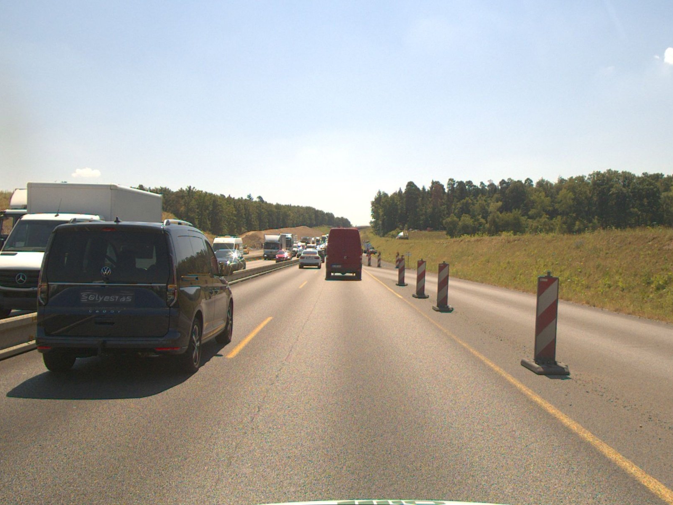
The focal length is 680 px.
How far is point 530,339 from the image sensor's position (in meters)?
11.7

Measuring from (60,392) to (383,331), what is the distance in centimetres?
695

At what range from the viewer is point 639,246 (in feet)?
96.9

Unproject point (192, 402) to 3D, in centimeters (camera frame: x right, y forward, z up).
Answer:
(-143, 676, -141)

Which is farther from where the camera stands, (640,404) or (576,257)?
(576,257)

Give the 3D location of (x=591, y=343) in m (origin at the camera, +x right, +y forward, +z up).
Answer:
(4.36, 11.51, -1.48)

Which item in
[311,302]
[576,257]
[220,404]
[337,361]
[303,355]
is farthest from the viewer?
[576,257]

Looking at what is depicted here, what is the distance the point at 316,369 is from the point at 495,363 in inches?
97.4

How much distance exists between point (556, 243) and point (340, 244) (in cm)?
1516

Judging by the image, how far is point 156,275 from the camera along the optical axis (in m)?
6.94

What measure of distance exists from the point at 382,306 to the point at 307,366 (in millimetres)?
9543

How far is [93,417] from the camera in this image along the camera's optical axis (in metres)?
6.34

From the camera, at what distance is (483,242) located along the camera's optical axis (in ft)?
209

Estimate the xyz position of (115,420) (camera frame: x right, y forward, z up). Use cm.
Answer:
(-199, 617, -144)

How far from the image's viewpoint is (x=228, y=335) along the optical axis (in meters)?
11.6

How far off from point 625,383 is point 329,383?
3.49m

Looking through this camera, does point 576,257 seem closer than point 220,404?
No

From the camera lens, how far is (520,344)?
1114 cm

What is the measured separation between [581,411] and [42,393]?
5441 mm

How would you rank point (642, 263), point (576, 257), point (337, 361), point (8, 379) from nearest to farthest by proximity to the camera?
point (8, 379) → point (337, 361) → point (642, 263) → point (576, 257)

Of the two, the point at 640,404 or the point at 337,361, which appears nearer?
the point at 640,404

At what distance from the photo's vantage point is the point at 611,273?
93.7ft

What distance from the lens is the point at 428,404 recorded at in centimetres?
680
